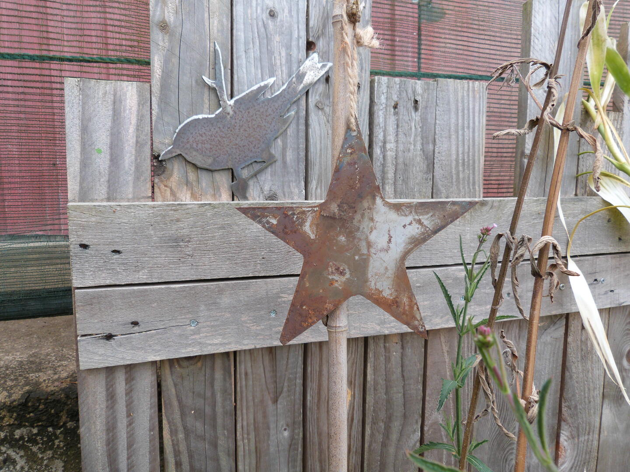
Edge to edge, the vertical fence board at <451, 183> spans 0.07 m.
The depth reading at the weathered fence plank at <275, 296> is 0.70 m.
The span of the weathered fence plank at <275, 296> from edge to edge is 0.08 m.
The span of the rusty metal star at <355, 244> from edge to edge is 0.23 m.
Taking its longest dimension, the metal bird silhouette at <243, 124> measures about 0.23 m.
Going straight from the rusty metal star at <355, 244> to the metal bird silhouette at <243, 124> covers 0.22 m.
